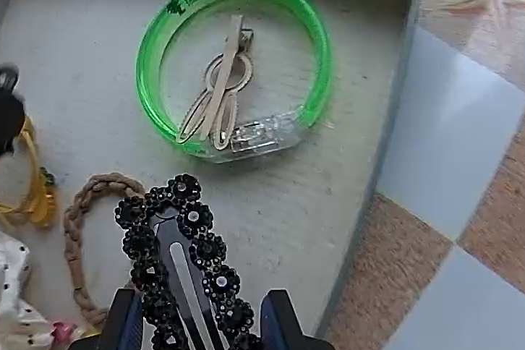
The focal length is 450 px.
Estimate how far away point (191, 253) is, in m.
0.126
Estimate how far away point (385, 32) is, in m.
0.155
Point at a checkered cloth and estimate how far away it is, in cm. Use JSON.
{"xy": [510, 193], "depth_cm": 13.9}
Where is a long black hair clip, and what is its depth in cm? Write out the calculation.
Location: (181, 272)
Edges: (154, 326), (239, 298)
Apparent size = sqrt((239 - 154)**2 + (326 - 298)**2) = 89 px
True size ~ 2.5 cm
Distance = focal length * true size / apparent size = 450 * 2.5 / 89 = 12.6 cm
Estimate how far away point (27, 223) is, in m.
0.205
